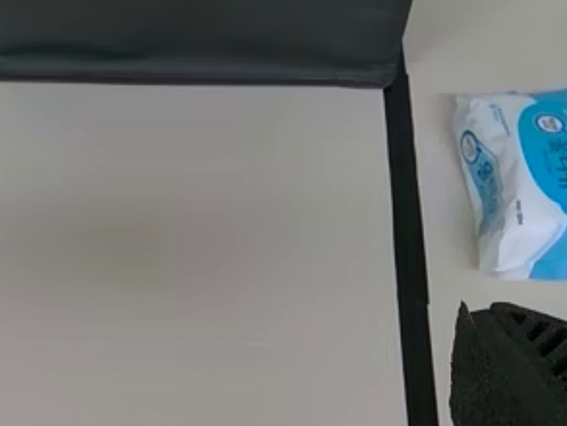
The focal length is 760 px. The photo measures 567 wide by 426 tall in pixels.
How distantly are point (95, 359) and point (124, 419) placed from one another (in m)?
0.041

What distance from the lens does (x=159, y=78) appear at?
21.36 inches

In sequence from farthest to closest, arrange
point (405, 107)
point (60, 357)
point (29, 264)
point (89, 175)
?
point (405, 107) > point (89, 175) > point (29, 264) > point (60, 357)

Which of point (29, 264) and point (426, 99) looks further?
point (426, 99)

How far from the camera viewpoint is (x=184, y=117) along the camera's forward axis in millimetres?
533

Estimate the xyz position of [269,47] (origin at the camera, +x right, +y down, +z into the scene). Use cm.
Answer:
(-1.0, -11.2, 53.1)

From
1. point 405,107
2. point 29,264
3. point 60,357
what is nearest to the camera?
point 60,357

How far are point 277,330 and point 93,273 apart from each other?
0.395 feet

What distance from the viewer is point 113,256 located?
47.7 centimetres

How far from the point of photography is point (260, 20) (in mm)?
508

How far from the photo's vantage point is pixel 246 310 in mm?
464

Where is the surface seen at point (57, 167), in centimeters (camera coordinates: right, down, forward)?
(-15.2, -3.0, 50.8)

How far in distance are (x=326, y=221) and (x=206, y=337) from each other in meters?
0.111

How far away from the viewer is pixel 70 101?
53.5 cm

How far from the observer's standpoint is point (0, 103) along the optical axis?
1.741ft

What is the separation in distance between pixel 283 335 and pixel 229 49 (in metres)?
0.204

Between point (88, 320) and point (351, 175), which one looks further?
point (351, 175)

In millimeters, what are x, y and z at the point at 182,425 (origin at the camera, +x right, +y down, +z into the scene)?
(-58, 122, 427)

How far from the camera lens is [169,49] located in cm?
52.9

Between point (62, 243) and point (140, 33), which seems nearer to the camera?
point (62, 243)

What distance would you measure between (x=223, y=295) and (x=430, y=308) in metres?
0.128

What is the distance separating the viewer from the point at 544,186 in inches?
17.84

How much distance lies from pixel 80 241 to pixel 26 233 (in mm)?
36
